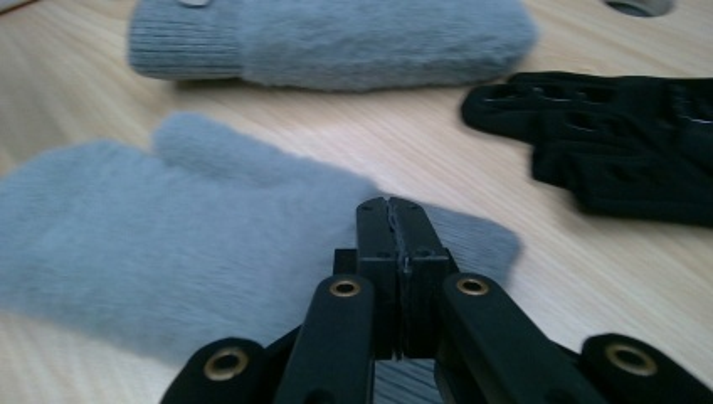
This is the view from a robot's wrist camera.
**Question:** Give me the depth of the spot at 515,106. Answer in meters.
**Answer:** Around 0.190m.

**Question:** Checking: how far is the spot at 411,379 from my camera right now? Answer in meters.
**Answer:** Around 0.105m.

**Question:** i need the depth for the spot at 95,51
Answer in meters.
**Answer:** Around 0.249m.

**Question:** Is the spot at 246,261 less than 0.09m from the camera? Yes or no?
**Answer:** No.

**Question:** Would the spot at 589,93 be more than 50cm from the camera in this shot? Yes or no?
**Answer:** No.

